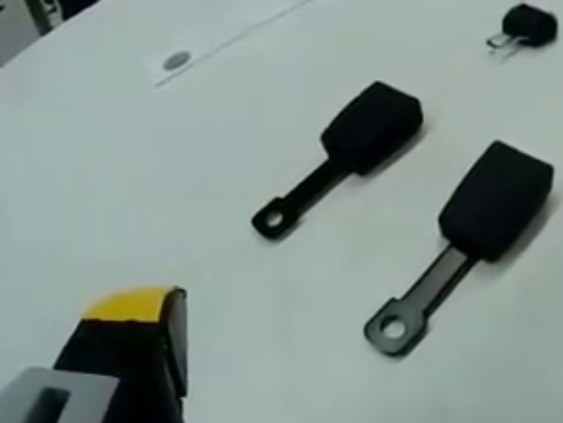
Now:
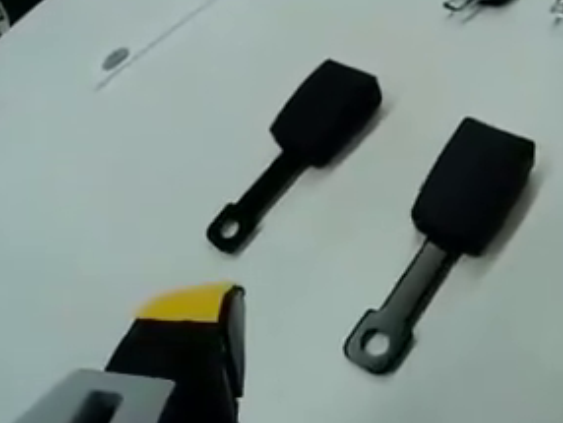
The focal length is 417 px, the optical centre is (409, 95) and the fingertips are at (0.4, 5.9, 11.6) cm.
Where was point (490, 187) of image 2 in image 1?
[511, 203]
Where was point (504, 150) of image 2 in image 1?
[526, 172]
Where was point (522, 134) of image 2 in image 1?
[543, 159]
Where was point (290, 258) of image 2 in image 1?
[326, 249]
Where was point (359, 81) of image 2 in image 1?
[403, 103]
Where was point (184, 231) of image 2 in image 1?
[228, 221]
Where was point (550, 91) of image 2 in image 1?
out of view
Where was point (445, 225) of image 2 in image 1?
[467, 232]
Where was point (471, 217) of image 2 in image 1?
[491, 228]
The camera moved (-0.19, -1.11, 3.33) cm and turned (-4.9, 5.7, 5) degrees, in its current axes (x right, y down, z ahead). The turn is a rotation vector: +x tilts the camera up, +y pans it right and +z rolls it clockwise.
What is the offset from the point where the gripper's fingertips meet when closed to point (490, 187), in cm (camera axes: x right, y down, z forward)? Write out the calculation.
Same point in image 1: (511, 203)
Lens distortion: small
Corrected for the turn = (511, 203) rotated by (4.9, -5.7, -5) degrees = (474, 157)
Shift in y = 157 - 187 = -30 px
Pixels from centre = 157 - 95 = 62 px
Depth = (focal length * move down - pixels from centre * move ahead) / shift = (417 * (-1.11) - 62 * 3.33) / (-30) = (-462.87 - 206.46) / (-30) = -669.33 / (-30) = 22.3 cm
Right of the camera ~ 4.5 cm
Down from the camera ~ 5.1 cm
Offset = (right, down, depth) - fingertips = (4.5, 5.1, 22.3) - (0.4, 5.9, 11.6) = (4.1, -0.8, 10.7) cm
Between the fingers? no
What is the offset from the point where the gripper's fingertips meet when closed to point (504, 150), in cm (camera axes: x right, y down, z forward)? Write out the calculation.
Same point in image 1: (526, 172)
Lens distortion: small
Corrected for the turn = (526, 172) rotated by (4.9, -5.7, -5) degrees = (486, 126)
Shift in y = 126 - 150 = -24 px
Pixels from centre = 126 - 95 = 31 px
Depth = (focal length * move down - pixels from centre * move ahead) / shift = (417 * (-1.11) - 31 * 3.33) / (-24) = (-462.87 - 103.23) / (-24) = -566.1 / (-24) = 23.6 cm
Right of the camera ~ 5.6 cm
Down from the camera ~ 3.2 cm
Offset = (right, down, depth) - fingertips = (5.6, 3.2, 23.6) - (0.4, 5.9, 11.6) = (5.2, -2.7, 12.0) cm
Between the fingers? no
